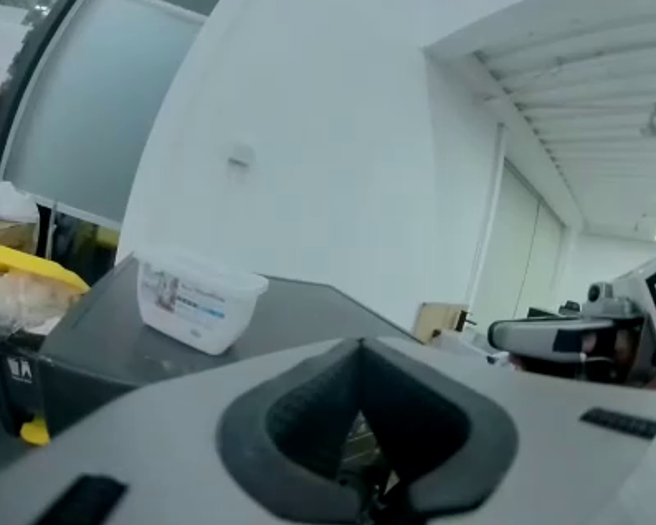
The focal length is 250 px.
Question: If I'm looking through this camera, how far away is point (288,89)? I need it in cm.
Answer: 94.1 cm.

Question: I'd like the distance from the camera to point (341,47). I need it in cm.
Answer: 97.1 cm.

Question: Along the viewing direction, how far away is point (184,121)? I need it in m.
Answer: 0.816 m.

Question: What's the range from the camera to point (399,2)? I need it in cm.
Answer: 101.3 cm.

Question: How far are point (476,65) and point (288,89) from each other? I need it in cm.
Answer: 155.8 cm.

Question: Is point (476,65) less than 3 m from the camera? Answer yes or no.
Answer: Yes.

